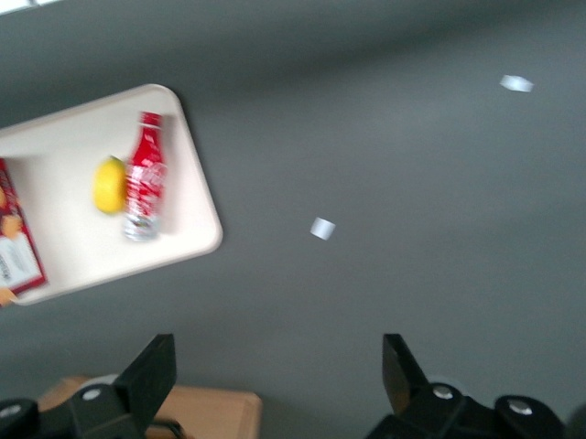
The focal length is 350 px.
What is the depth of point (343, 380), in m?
0.615
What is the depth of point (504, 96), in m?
0.548
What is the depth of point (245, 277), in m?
0.580
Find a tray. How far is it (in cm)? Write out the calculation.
Position in the image: (192, 240)
Endpoints: (68, 109), (117, 278)
Apparent size = sqrt((117 - 68)**2 + (278 - 109)**2) = 176 px
Actual size ~ 27.4 cm
Depth = focal length * actual size / apparent size = 350 * 27.4 / 176 = 54.5 cm
